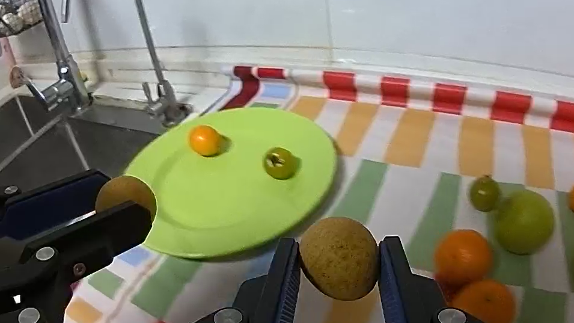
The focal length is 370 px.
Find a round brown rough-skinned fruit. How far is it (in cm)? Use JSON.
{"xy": [339, 259], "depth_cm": 10.8}
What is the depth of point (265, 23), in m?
0.471
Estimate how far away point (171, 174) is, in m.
0.365
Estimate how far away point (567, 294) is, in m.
0.222
